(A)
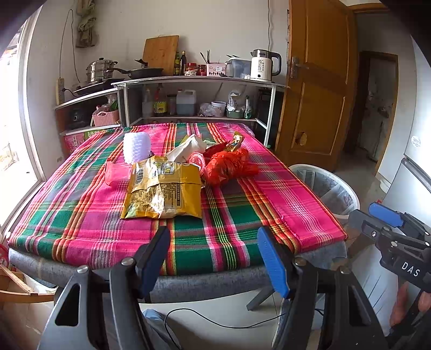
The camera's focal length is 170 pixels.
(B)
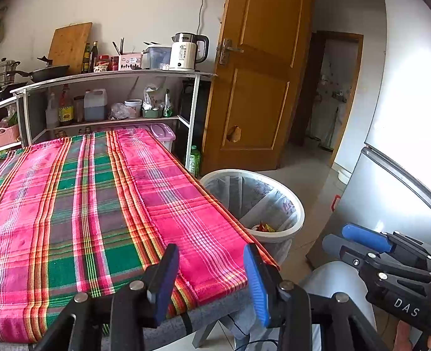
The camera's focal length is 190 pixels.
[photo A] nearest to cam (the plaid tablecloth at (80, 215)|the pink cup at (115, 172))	The plaid tablecloth
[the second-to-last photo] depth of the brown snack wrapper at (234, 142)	35.8 cm
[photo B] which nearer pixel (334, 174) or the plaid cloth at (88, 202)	The plaid cloth at (88, 202)
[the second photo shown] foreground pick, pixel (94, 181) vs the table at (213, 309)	The table at (213, 309)
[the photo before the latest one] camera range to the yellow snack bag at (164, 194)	21.2 cm
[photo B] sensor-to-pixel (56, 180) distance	27.3 cm
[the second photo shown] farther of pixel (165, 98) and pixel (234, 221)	Pixel (165, 98)
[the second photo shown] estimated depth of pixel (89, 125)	110.3 cm
